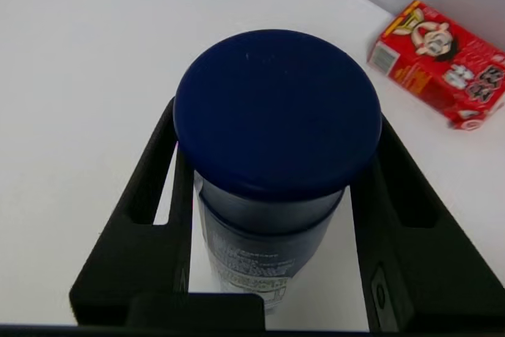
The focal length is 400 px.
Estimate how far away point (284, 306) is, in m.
0.25
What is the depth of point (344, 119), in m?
0.11
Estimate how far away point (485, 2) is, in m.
0.27
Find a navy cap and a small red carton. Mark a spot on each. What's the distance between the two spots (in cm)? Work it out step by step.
Navy cap: at (277, 110), depth ≈ 10.8 cm
Small red carton: at (442, 64), depth ≈ 28.2 cm
Gap across the image ≈ 14.3 cm
Depth gap = 28.2 - 10.8 = 17.4 cm
Straight-line distance = √(gap across the image² + depth gap²) = √(14.3² + 17.4²) = 22.5 cm
